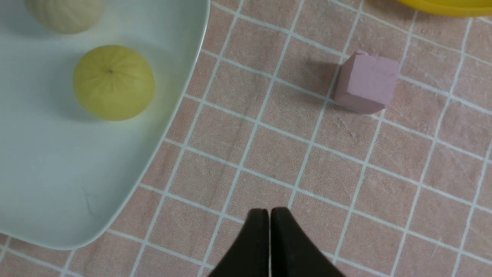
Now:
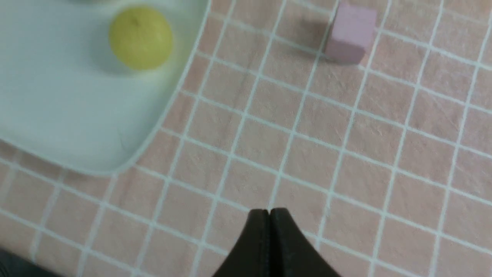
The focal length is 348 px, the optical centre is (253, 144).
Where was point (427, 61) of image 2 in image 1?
[446, 110]
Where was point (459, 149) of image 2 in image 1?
[475, 209]
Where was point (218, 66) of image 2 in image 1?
[209, 111]
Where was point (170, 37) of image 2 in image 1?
[151, 79]
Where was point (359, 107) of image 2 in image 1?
[371, 161]
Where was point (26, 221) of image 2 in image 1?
out of view
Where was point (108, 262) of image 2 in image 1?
out of view
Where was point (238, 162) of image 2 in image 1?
[231, 222]
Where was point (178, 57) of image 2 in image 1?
[161, 100]
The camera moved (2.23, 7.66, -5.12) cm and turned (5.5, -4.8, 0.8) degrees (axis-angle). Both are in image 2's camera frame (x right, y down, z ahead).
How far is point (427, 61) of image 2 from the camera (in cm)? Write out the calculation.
In image 1: (446, 110)
Lens distortion: small
With the camera's turn undone = (446, 110) rotated by (-5.5, 4.8, -0.8) degrees = (485, 140)
Parallax in y = 140 - 61 = 79 px
Pixels from centre = 140 - 144 = -4 px
Depth = (focal length * move down - pixels from centre * move ahead) / parallax = (348 * 7.66 - (-4) * (-5.12)) / 79 = (2665.68 - 20.48) / 79 = 2645.2 / 79 = 33.5 cm
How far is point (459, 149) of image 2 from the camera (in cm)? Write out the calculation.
In image 1: (475, 209)
Lens distortion: small
With the camera's turn undone = (475, 209) rotated by (-5.5, 4.8, -0.8) degrees = (526, 246)
Parallax in y = 246 - 149 = 97 px
Pixels from centre = 246 - 144 = 102 px
Depth = (focal length * move down - pixels from centre * move ahead) / parallax = (348 * 7.66 - 102 * (-5.12)) / 97 = (2665.68 - (-522.24)) / 97 = 3187.92 / 97 = 32.9 cm
